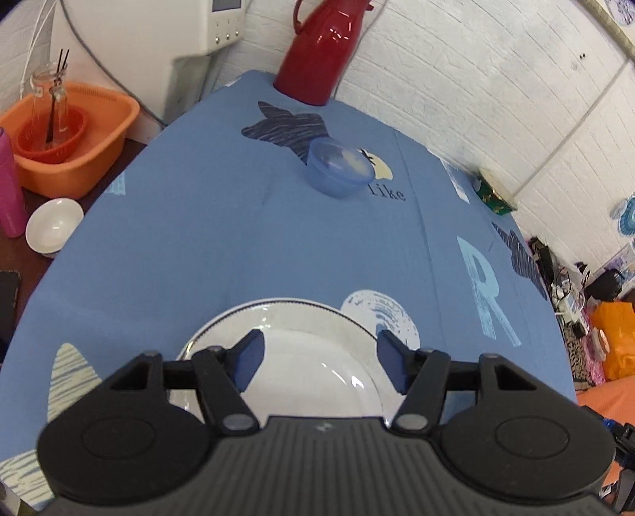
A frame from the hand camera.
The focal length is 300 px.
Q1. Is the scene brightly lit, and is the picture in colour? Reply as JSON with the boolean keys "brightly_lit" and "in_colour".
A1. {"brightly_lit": true, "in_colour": true}

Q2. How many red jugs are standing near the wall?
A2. There is one red jug near the wall.

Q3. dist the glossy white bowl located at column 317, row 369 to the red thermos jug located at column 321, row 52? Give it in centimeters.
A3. around 60.0 centimeters

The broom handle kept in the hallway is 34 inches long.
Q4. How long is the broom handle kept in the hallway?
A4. 34 inches

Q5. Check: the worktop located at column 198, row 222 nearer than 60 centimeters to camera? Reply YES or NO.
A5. YES

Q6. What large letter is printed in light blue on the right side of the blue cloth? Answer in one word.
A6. R

